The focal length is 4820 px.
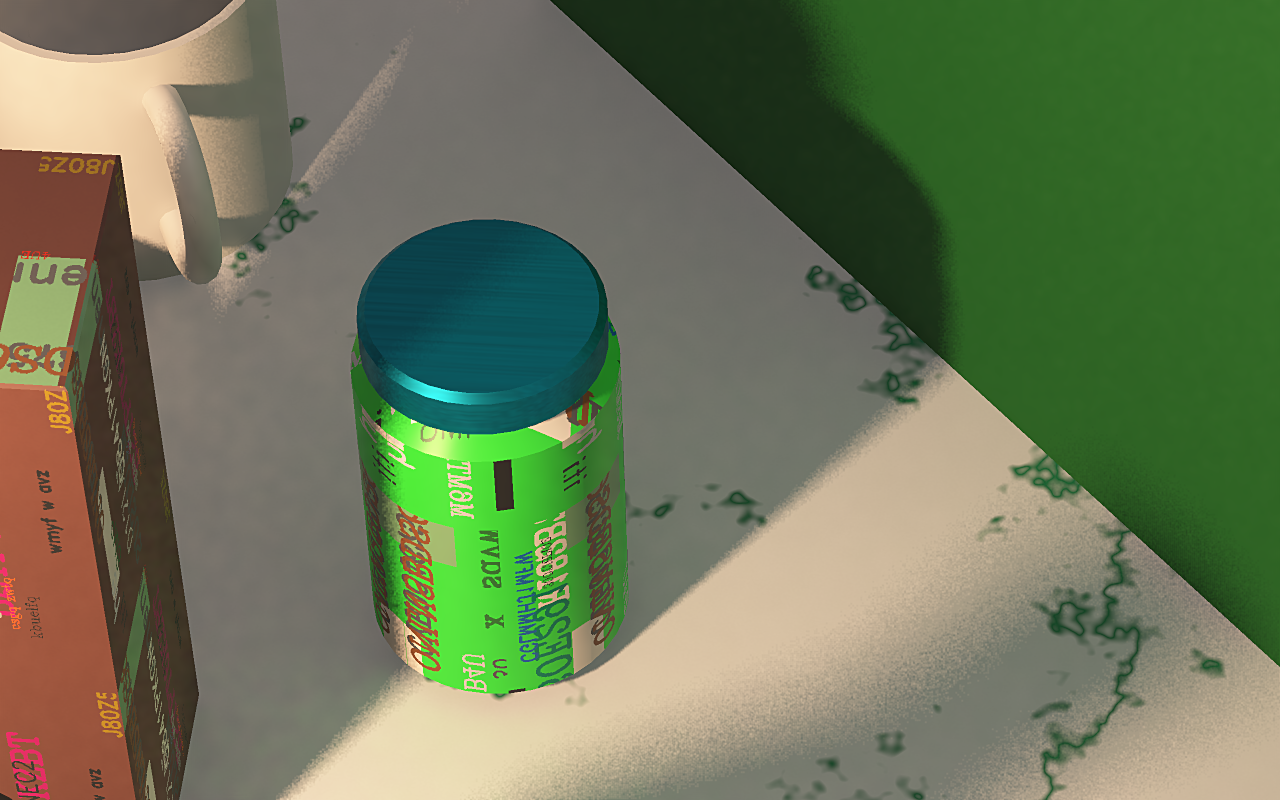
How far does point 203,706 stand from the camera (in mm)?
1247

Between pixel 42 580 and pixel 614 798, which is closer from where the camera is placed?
pixel 42 580

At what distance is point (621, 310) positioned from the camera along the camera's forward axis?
1.34 metres

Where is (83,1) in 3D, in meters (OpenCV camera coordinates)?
(-0.159, -0.114, 1.379)

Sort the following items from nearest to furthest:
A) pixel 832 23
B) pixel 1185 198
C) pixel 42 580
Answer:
pixel 42 580
pixel 1185 198
pixel 832 23

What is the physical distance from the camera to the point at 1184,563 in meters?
1.26

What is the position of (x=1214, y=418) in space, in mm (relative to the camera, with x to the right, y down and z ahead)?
(145, 5, 1214)

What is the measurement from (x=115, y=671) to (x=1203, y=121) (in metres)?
0.29

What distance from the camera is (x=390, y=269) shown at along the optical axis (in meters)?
1.19

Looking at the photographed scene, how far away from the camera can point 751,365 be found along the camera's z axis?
132.1cm

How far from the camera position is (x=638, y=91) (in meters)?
1.39

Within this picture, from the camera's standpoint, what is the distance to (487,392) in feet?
3.80

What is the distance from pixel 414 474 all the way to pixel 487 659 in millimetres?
69

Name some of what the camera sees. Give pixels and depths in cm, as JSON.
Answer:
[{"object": "jar", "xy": [491, 455], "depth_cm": 117.1}]

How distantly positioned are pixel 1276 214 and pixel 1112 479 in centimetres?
14.9

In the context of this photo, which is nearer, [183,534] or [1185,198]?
[1185,198]

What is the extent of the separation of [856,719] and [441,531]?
0.409 feet

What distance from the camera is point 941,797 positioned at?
122.3 cm
